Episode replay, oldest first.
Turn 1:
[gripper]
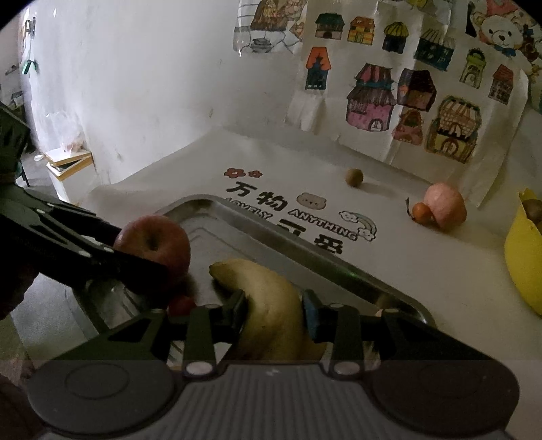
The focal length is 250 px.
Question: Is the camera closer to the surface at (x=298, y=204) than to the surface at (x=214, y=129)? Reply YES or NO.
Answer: YES

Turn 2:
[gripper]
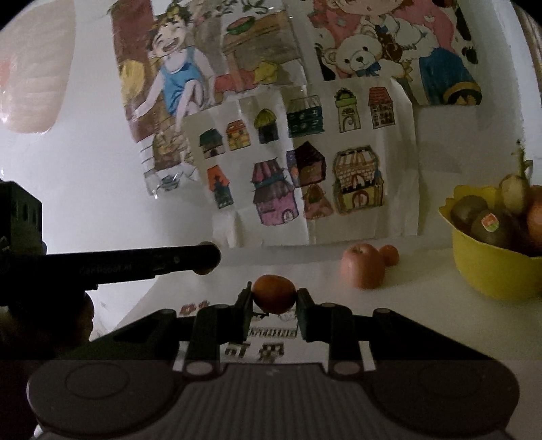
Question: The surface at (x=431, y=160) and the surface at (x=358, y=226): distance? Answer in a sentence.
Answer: A string stretched from the surface at (x=431, y=160) to the surface at (x=358, y=226) would measure 16.4 cm.

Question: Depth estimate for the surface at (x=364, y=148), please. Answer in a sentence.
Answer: The distance between the lens and the surface at (x=364, y=148) is 34.2 cm.

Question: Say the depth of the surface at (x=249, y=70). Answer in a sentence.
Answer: Along the camera's viewing axis, the surface at (x=249, y=70) is 33.3 cm out.

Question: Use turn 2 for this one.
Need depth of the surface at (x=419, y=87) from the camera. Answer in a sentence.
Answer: The surface at (x=419, y=87) has a depth from the camera of 27.1 cm.

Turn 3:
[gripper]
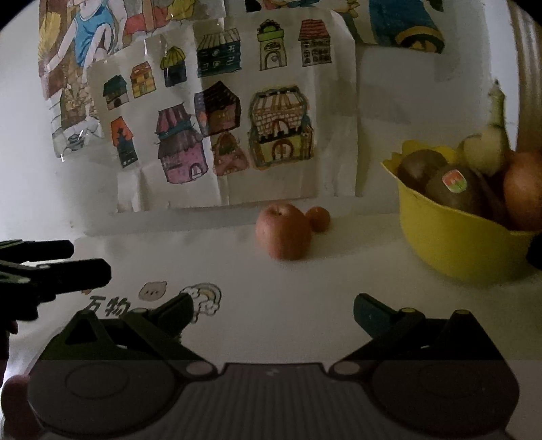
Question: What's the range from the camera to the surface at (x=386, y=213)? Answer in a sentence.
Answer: In camera coordinates, the surface at (x=386, y=213) has a depth of 33.6 cm.

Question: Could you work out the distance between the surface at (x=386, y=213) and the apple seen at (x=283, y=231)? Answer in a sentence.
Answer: The actual distance between the surface at (x=386, y=213) and the apple seen at (x=283, y=231) is close to 17.0 cm.

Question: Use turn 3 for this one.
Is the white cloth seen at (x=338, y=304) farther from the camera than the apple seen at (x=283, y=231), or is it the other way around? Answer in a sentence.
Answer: When the white cloth seen at (x=338, y=304) and the apple seen at (x=283, y=231) are compared by camera distance, the farther is the apple.

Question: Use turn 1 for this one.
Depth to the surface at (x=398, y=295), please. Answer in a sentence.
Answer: The image puts the surface at (x=398, y=295) at a depth of 20.6 cm.

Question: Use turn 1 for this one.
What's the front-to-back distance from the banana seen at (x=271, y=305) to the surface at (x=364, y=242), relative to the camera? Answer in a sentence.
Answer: The distance from the camera to the surface at (x=364, y=242) exceeds that to the banana seen at (x=271, y=305) by 15.3 cm.

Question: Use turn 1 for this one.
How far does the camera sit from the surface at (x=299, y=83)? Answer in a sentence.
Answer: The distance between the lens and the surface at (x=299, y=83) is 37.6 cm.

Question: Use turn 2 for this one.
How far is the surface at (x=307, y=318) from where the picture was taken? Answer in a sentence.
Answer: The depth at the surface at (x=307, y=318) is 10.3 cm.

